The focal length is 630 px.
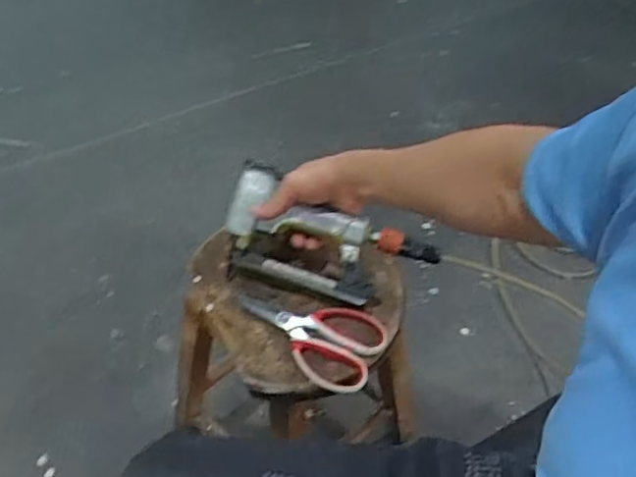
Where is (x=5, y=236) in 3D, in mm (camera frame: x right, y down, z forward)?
(-660, -5, 1326)

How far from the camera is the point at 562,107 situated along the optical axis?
1.776m

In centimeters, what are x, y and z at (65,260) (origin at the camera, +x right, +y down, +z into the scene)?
(-52.6, 4.6, 130.7)

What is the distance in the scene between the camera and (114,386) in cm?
111.7

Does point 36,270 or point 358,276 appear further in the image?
point 36,270

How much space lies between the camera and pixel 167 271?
1231 mm

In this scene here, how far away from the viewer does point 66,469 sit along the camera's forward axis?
104.7 cm

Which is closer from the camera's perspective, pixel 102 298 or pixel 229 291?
pixel 229 291

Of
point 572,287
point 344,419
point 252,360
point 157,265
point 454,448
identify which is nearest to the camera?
point 454,448

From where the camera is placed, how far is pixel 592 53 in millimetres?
1675

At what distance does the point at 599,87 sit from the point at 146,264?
4.405 feet

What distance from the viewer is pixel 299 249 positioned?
76.3 cm

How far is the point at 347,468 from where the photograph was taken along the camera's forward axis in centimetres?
52.3

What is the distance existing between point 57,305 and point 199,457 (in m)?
0.876

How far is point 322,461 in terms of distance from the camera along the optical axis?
53.0cm

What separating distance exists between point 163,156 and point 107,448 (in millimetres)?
722

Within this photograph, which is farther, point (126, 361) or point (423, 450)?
point (126, 361)

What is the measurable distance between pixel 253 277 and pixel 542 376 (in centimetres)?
68.3

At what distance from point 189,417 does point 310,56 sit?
1.038 metres

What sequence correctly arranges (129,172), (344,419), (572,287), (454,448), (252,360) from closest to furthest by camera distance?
(454,448) → (252,360) → (572,287) → (344,419) → (129,172)

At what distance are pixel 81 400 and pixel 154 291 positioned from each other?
0.830ft

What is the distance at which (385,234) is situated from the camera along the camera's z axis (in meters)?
0.720

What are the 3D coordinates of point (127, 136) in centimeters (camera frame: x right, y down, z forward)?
(-46.6, -24.8, 153.4)
